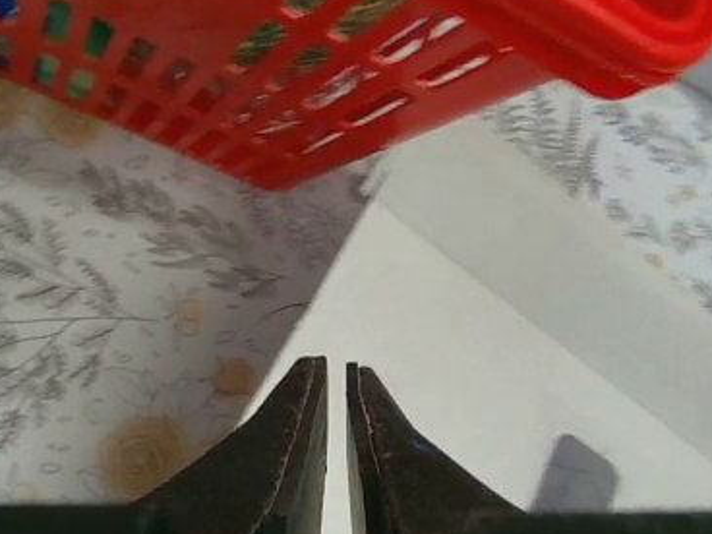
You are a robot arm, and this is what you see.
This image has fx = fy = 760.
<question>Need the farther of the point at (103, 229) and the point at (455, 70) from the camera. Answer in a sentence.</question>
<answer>Depth comparison of the point at (103, 229) and the point at (455, 70): the farther is the point at (103, 229).</answer>
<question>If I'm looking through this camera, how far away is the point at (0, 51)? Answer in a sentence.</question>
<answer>The estimated depth of the point at (0, 51) from the camera is 315 mm.</answer>
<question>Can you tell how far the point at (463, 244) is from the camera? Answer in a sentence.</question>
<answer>Measured from the camera, the point at (463, 244) is 381 mm away.</answer>
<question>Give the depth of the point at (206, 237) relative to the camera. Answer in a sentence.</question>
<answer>The camera sees the point at (206, 237) at a depth of 371 mm.</answer>
